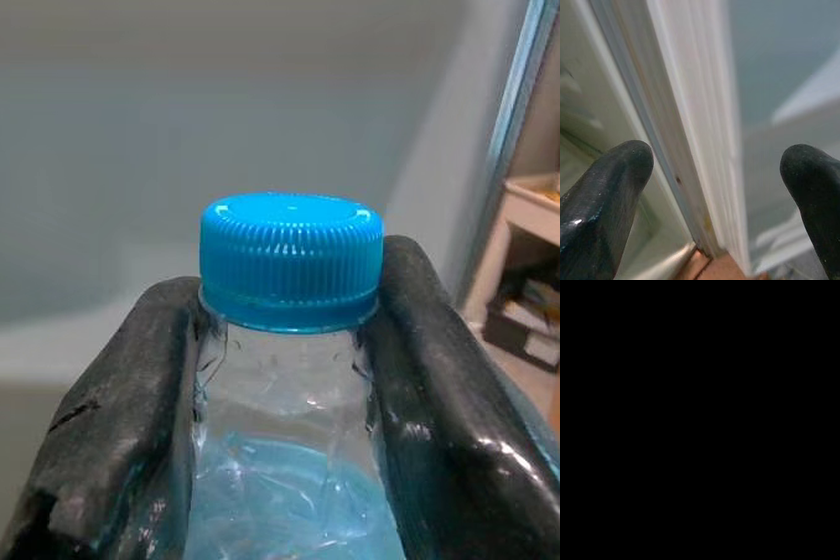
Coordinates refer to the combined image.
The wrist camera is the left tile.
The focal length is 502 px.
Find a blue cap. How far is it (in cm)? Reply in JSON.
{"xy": [292, 259], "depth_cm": 6.9}
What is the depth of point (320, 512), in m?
0.096
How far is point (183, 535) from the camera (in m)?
0.065
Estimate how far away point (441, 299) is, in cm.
7.2
